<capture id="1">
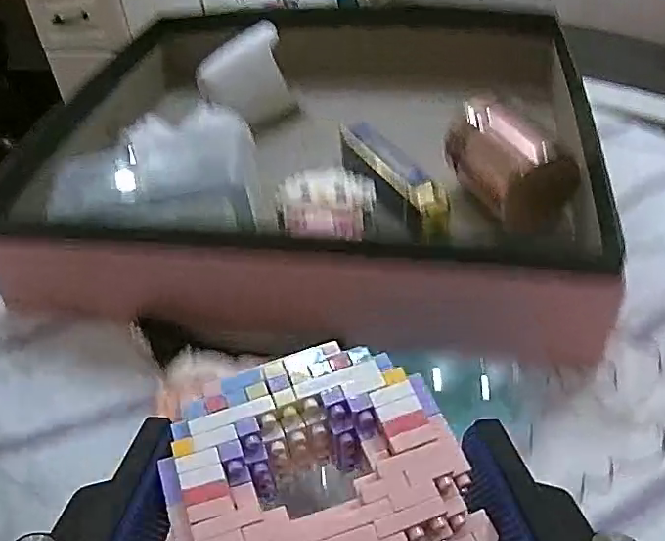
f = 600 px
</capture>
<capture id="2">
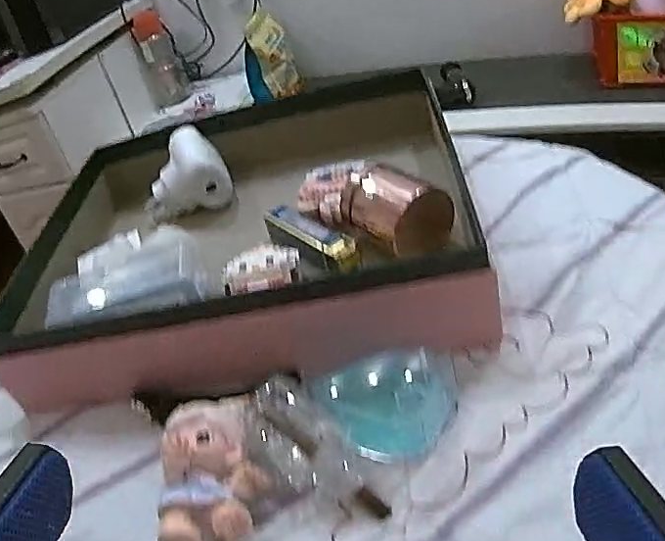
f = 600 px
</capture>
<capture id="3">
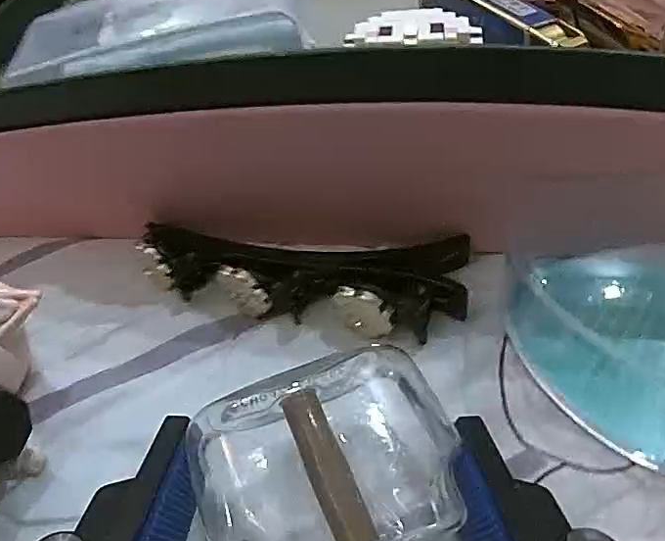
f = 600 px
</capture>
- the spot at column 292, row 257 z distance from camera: 15 cm
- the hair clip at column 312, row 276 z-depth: 15 cm
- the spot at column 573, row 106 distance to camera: 11 cm
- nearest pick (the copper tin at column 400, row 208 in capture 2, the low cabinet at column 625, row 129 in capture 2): The copper tin
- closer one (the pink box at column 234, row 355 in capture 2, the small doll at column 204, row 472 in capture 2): The small doll
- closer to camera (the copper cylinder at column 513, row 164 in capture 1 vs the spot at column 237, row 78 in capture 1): The copper cylinder at column 513, row 164 in capture 1
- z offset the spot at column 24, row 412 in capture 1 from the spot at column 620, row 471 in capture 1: 4 cm
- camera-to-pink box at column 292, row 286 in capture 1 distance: 22 cm
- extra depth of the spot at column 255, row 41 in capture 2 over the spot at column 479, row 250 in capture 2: 105 cm
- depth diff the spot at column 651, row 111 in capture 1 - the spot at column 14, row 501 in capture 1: 72 cm
